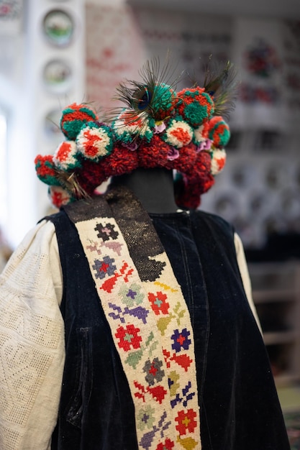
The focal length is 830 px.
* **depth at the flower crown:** 164 cm
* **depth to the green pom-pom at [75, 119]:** 167 cm
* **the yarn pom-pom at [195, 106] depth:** 165 cm
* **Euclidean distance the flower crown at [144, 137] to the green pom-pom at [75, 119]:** 15 cm
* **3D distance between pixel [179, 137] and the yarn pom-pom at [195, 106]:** 7 cm
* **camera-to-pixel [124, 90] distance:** 164 cm
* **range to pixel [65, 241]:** 163 cm
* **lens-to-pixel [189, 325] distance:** 161 cm
